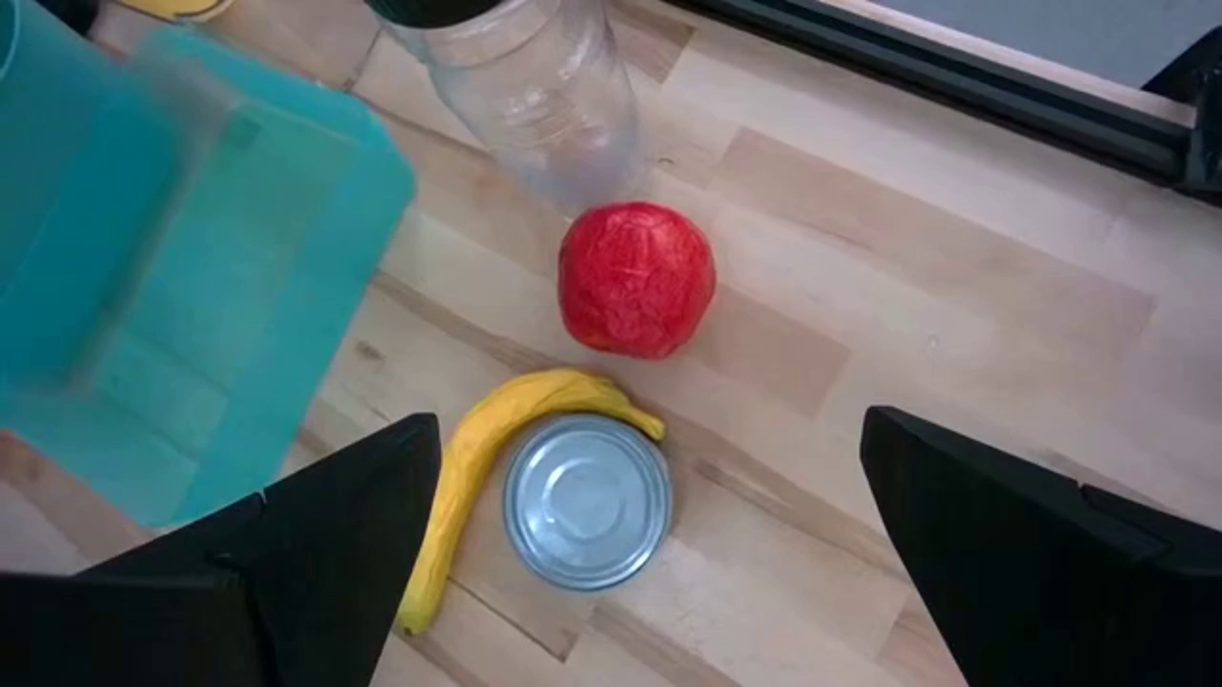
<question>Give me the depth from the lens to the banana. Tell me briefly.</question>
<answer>It's about 33.3 cm away.</answer>
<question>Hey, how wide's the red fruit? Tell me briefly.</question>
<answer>Around 7.5 cm across.</answer>
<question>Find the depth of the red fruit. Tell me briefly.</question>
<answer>The depth is 27.6 cm.</answer>
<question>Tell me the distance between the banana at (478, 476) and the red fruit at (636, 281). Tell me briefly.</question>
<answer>Just about 14.1 cm.</answer>
